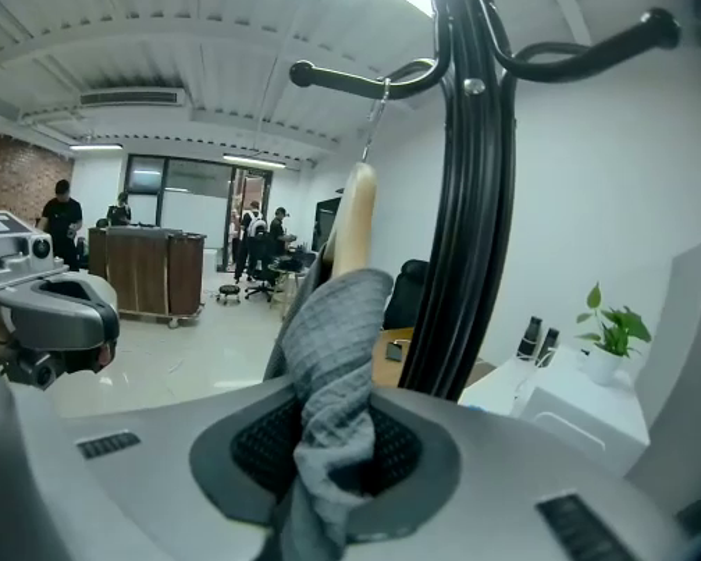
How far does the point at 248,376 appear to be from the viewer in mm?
1575

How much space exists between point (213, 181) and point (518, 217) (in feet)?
16.074

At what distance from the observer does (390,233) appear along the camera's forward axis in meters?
2.063

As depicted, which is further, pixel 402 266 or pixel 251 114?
pixel 251 114

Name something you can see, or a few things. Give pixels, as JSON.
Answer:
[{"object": "grey fabric garment", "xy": [334, 316]}]

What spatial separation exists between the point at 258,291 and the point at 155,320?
1782 millimetres

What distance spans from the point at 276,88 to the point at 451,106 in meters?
2.816

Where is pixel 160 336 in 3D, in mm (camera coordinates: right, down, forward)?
(-1964, 605, 1650)

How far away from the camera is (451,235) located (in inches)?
4.43

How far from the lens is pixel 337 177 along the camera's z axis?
309.6cm

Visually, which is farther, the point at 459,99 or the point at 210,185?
the point at 210,185

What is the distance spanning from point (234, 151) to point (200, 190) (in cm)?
107.7

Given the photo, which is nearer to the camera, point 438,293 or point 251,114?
point 438,293

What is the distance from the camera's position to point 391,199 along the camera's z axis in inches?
81.05

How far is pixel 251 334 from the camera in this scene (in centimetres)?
221.2

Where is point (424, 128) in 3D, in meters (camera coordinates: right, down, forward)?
(0.724, -1.407, 1.659)

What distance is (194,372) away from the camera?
4.583ft

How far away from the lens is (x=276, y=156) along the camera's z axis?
146.03 inches
